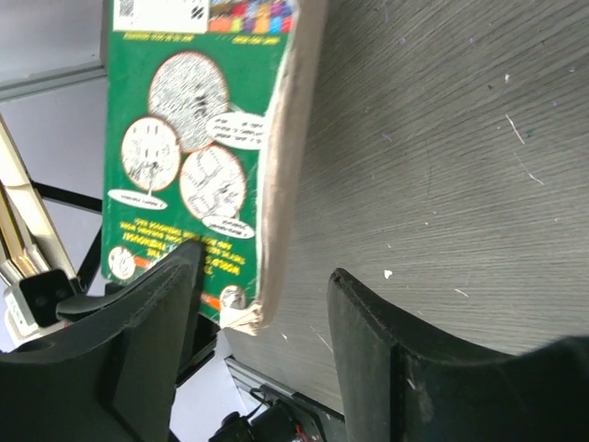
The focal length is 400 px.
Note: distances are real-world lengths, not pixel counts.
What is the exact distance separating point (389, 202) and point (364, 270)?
0.079 m

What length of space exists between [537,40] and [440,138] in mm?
69

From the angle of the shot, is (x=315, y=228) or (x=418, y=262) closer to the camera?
(x=418, y=262)

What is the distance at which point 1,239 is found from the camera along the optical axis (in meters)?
0.418

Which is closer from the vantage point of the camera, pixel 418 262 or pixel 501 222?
pixel 501 222

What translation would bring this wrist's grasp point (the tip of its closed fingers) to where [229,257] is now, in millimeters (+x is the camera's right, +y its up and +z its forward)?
(-23, -1, 76)

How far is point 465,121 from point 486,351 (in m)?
0.174

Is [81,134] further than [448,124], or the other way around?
[81,134]

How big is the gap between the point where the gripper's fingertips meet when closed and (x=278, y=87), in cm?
9.5

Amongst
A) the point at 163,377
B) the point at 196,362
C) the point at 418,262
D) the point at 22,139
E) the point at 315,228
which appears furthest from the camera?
the point at 22,139

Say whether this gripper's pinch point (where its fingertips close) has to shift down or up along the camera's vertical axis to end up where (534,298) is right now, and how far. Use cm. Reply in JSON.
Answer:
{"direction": "down", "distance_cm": 2.3}

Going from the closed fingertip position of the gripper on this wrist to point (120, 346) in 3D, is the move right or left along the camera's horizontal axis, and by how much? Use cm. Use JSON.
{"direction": "left", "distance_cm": 2.0}

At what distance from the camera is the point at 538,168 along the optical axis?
0.200 meters

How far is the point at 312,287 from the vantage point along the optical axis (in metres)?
0.434

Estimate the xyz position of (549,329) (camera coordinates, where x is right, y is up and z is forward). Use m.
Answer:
(0.141, -0.060, 0.228)

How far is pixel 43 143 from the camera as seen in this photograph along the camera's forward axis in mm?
801

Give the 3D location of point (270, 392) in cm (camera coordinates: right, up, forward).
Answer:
(-4.3, -30.1, 69.2)

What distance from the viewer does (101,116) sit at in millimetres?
862

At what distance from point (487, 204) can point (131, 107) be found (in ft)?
0.708

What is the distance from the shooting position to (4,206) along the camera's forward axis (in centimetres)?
43.8

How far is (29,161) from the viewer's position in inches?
30.85

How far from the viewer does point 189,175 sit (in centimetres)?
22.7

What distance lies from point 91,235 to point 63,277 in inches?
22.04

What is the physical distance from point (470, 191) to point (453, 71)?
67 mm

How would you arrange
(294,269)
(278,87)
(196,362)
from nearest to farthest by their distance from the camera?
(278,87), (196,362), (294,269)

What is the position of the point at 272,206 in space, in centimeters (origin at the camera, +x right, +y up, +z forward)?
(-1.1, 0.7, 20.5)

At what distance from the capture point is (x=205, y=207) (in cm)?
22.6
